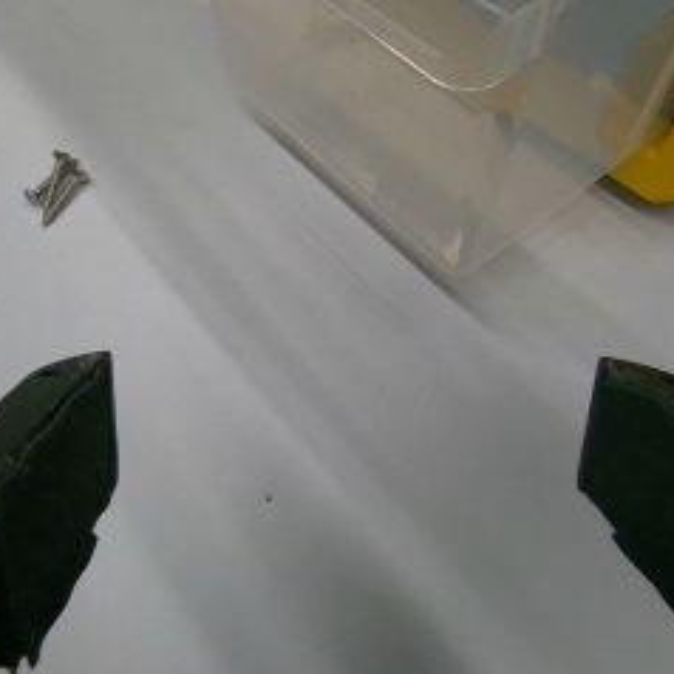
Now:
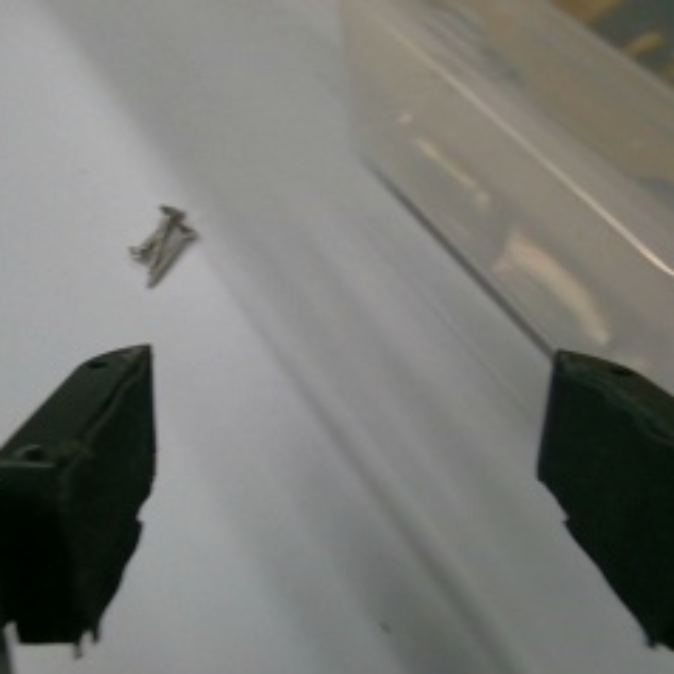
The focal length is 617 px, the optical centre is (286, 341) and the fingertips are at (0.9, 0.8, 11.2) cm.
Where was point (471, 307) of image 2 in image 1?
[365, 247]
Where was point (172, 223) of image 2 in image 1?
[65, 168]
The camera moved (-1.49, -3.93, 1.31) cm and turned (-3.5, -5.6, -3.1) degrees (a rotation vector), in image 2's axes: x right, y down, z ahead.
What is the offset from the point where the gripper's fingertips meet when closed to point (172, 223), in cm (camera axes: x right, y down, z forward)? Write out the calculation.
In image 1: (65, 168)
Lens distortion: small
Corrected for the turn = (65, 168) rotated by (3.5, 5.6, 3.1) degrees = (138, 122)
Shift in y = 122 - 223 = -101 px
Pixels from centre = 122 - 341 = -219 px
Depth = (focal length · move down - pixels from centre · move ahead) / shift = (617 · (-3.93) - (-219) · 1.31) / (-101) = (-2424.81 - (-286.89)) / (-101) = -2137.92 / (-101) = 21.2 cm
Right of the camera = (x - centre x) · depth / focal length = (172 - 286) · 21.2 / 617 = -3.9 cm
Down from the camera = (y - centre y) · depth / focal length = (223 - 341) · 21.2 / 617 = -4.1 cm
From the fingertips = (right, down, depth) - fingertips = (-3.9, -4.1, 21.2) - (0.9, 0.8, 11.2) = (-4.8, -4.9, 10.0) cm
Would closing now pinch that exact spot? no
